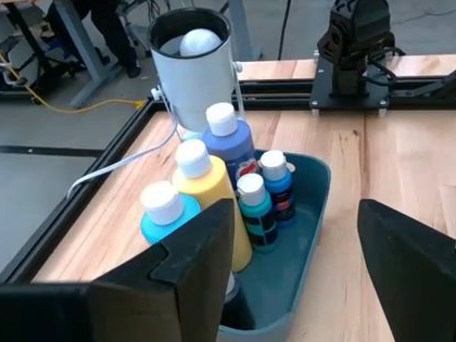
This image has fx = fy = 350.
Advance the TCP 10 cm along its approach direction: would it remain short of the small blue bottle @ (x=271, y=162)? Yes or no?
Yes

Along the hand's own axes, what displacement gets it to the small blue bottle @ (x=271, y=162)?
Left: 0.6 cm / down: 7.8 cm / forward: 25.3 cm

